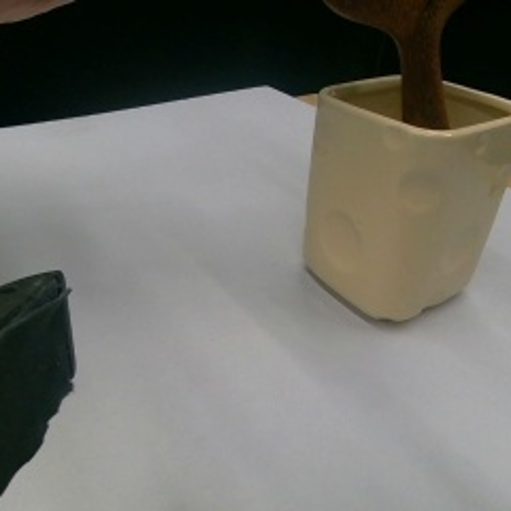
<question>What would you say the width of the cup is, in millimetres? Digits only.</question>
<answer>99</answer>
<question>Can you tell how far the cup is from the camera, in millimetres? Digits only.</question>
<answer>207</answer>
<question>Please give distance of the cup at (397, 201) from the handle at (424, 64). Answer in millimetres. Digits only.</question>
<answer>70</answer>
